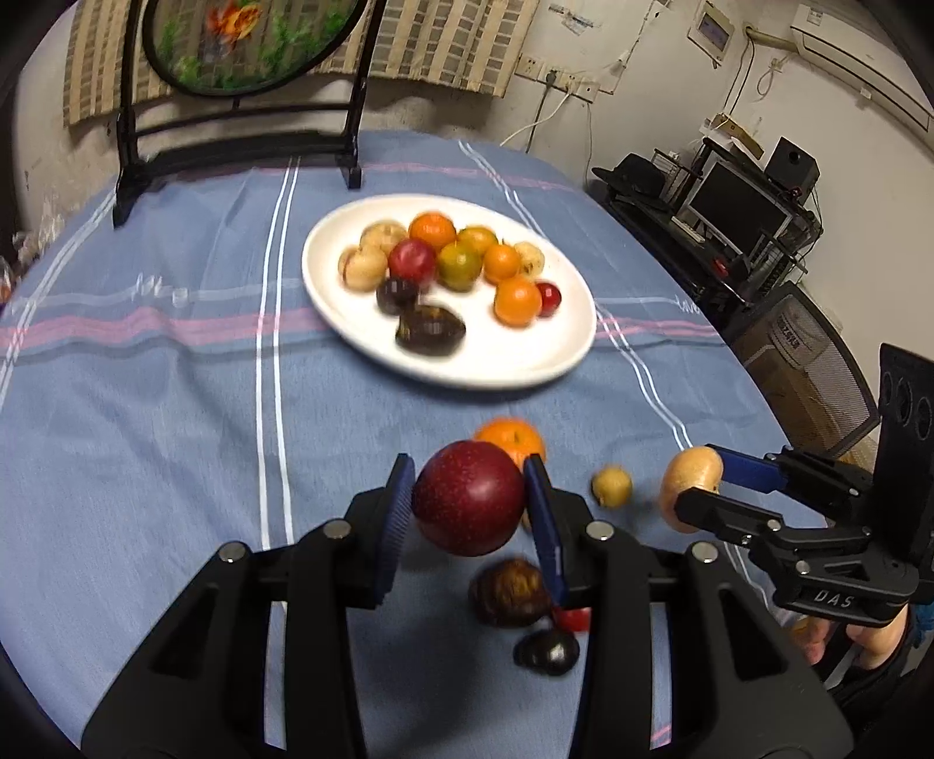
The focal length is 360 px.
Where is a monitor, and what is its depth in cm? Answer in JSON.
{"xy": [742, 211], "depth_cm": 100.0}
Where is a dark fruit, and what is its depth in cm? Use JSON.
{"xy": [547, 651], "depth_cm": 13.2}
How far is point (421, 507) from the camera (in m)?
0.11
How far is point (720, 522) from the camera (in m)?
0.11
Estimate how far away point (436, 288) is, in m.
0.31
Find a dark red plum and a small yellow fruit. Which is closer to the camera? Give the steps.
Dark red plum: at (467, 505), depth ~ 10.1 cm
Small yellow fruit: at (612, 486), depth ~ 20.9 cm
Depths: 10.1 < 20.9
Closer: dark red plum
